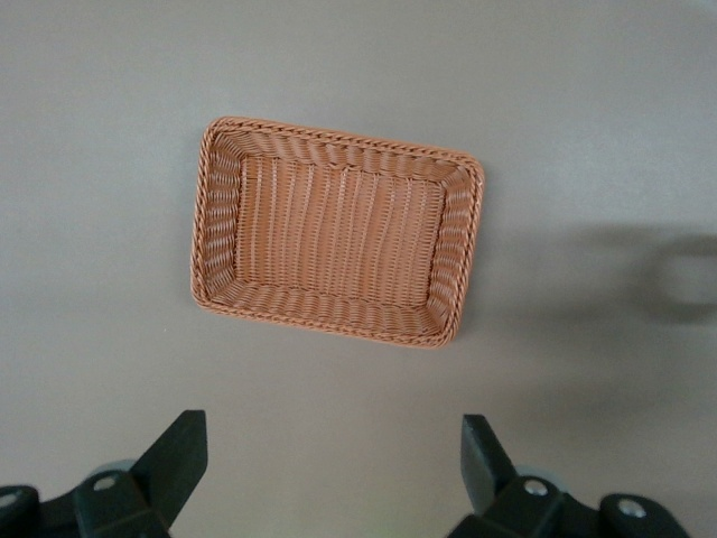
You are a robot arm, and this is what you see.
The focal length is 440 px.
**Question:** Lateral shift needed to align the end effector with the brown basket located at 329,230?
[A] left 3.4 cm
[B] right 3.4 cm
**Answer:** A

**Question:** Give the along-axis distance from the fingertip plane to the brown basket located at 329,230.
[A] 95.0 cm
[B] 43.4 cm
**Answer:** B

